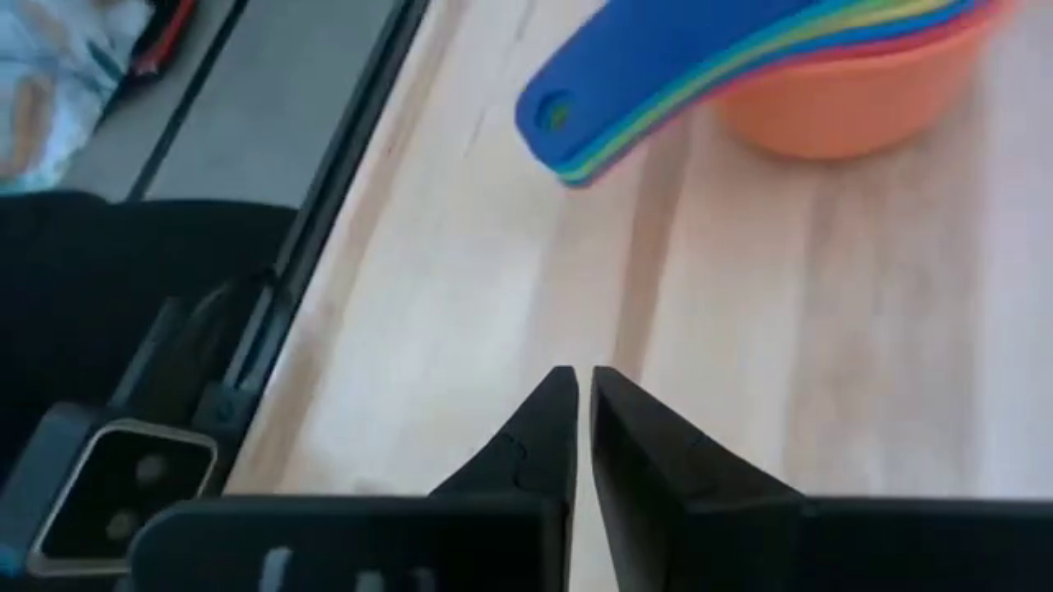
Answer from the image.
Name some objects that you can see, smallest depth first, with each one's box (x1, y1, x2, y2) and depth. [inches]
- colorful measuring cup: [517, 0, 974, 184], 4.8 in
- colorful measuring cup: [716, 0, 1014, 160], 5.6 in
- white patterned cloth: [0, 0, 151, 196], 54.1 in
- red and black object: [125, 0, 197, 84], 60.2 in

